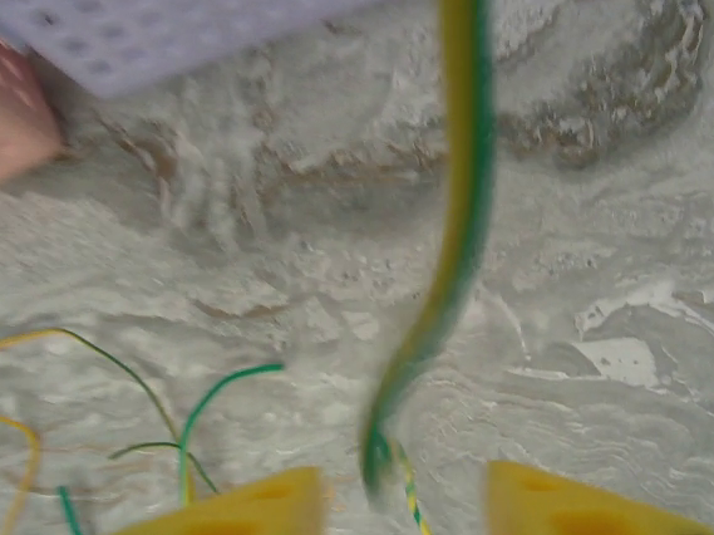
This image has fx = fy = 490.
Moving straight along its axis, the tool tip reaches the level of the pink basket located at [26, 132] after 0.138 m.
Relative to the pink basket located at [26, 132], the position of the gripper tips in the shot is lower.
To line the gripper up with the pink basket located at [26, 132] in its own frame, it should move 0.151 m to the left and 0.050 m up.
